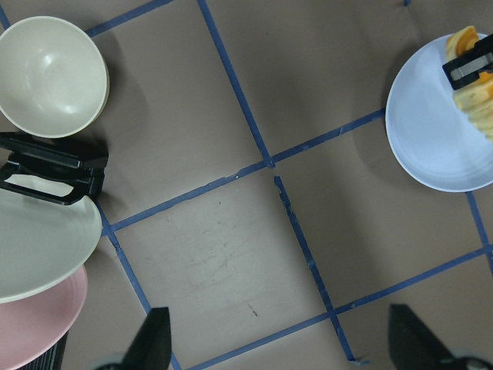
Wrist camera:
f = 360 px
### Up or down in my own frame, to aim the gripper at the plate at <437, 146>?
up

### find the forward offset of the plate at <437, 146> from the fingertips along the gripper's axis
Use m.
0.336 m

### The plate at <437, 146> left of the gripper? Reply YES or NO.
NO

